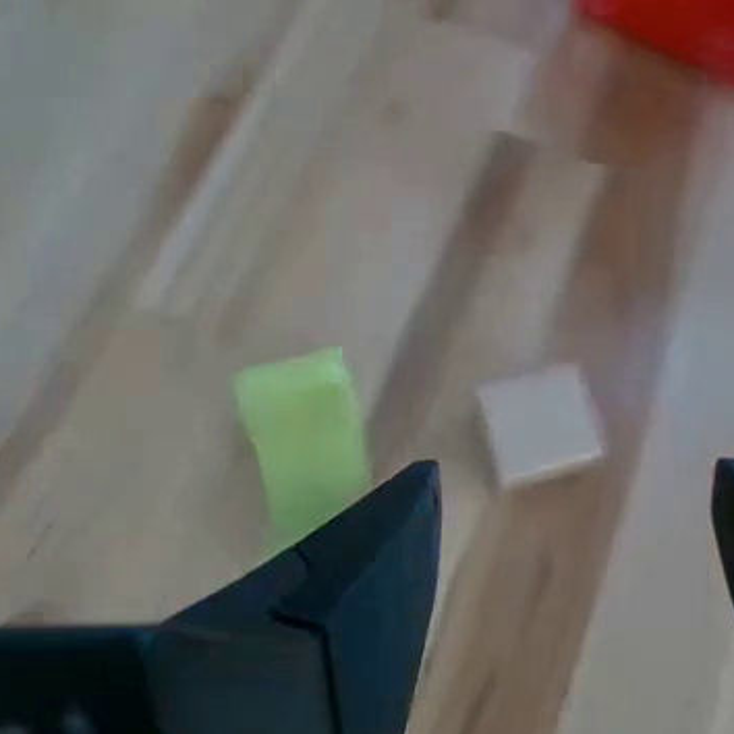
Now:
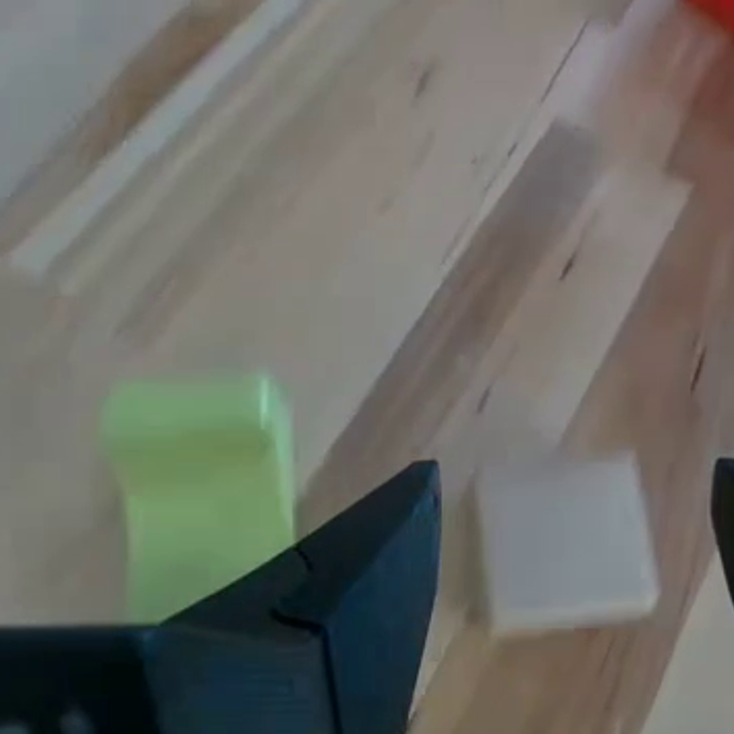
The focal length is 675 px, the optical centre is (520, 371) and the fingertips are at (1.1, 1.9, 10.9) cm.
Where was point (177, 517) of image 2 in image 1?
[290, 451]
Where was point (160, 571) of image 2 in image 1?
[285, 489]
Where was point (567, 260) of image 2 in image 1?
[516, 237]
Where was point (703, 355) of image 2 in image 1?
[626, 292]
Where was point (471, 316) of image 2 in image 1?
[455, 289]
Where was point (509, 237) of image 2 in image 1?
[473, 229]
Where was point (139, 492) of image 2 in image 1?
[266, 437]
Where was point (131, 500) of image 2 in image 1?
[261, 443]
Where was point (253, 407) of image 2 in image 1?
[330, 374]
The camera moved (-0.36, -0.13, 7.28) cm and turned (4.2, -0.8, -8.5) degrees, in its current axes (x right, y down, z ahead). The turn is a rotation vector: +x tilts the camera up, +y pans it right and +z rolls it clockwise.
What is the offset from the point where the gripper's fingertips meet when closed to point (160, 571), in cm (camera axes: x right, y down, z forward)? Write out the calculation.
Same point in image 1: (285, 489)
Lens distortion: small
Without the rotation = (285, 489) rotated by (-4.2, 0.8, 8.5) degrees = (274, 504)
Shift in x = 274 - 160 = 114 px
Pixels from centre = 274 - 520 = -246 px
Depth = (focal length · move right - pixels from centre · move ahead) / shift = (675 · (-0.36) - (-246) · 7.28) / 114 = (-243 - (-1790.88)) / 114 = 1547.88 / 114 = 13.6 cm
Right of the camera = (x - centre x) · depth / focal length = (160 - 520) · 13.6 / 675 = -7.3 cm
Down from the camera = (y - centre y) · depth / focal length = (571 - 371) · 13.6 / 675 = 4.0 cm
From the fingertips = (right, down, depth) - fingertips = (-7.3, 4.0, 13.6) - (1.1, 1.9, 10.9) = (-8.4, 2.1, 2.7) cm
Between the fingers? no
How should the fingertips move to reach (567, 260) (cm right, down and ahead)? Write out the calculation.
Same point in image 1: (516, 237)
Lens distortion: small
Without the rotation = (516, 237) rotated by (-4.2, 0.8, 8.5) degrees = (541, 289)
Shift in y = 289 - 260 = 29 px
Pixels from centre = 289 - 371 = -82 px
Depth = (focal length · move down - pixels from centre · move ahead) / shift = (675 · (-0.13) - (-82) · 7.28) / 29 = (-87.75 - (-596.96)) / 29 = 509.21 / 29 = 17.6 cm
Right of the camera = (x - centre x) · depth / focal length = (567 - 520) · 17.6 / 675 = 1.2 cm
Down from the camera = (y - centre y) · depth / focal length = (260 - 371) · 17.6 / 675 = -2.9 cm
From the fingertips = (right, down, depth) - fingertips = (1.2, -2.9, 17.6) - (1.1, 1.9, 10.9) = (0.1, -4.8, 6.7) cm
Between the fingers? no
